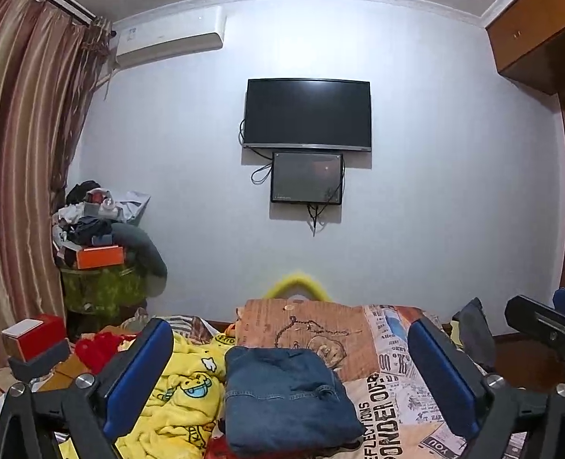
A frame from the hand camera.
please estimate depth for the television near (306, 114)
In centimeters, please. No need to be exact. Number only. 148
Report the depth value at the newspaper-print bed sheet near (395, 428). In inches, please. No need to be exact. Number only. 16
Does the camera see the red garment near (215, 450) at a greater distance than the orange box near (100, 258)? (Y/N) N
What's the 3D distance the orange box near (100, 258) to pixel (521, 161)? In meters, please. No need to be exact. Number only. 2.69
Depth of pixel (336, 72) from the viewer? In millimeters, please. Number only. 1507
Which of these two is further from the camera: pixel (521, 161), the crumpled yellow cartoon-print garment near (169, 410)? pixel (521, 161)
